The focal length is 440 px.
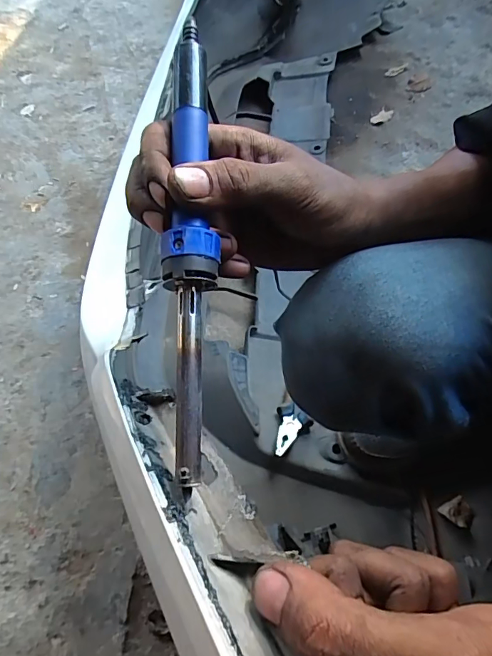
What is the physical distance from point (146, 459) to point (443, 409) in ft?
0.53

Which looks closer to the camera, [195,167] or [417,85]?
[195,167]

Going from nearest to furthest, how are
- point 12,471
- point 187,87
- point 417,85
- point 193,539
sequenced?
point 193,539 < point 187,87 < point 12,471 < point 417,85

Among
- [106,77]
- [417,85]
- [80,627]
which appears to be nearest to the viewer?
[80,627]

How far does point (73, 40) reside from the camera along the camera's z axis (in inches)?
49.06

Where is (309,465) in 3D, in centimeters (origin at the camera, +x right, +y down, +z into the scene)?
(8.7, 18.5, 61.2)

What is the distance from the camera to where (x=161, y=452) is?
0.21 metres

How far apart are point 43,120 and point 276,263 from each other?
1.06 m

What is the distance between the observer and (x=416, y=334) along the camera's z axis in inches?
8.93

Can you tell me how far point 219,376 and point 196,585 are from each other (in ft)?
1.48

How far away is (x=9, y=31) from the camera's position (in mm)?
1303

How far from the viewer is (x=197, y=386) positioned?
0.19 metres

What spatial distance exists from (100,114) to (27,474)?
0.85 meters

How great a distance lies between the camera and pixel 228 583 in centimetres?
16.9

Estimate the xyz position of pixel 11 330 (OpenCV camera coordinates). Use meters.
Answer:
(-0.397, 0.002, 0.746)

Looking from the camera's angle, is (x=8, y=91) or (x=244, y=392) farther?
(x=8, y=91)

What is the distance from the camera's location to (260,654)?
0.15m

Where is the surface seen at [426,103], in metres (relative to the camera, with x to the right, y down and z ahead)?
(0.416, -0.516, 0.959)

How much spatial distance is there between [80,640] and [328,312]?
20.26 inches

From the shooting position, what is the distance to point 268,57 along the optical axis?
1072 millimetres

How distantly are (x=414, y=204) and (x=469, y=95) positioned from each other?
890mm

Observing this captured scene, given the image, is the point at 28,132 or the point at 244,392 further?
the point at 28,132

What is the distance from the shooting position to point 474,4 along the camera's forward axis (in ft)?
3.76
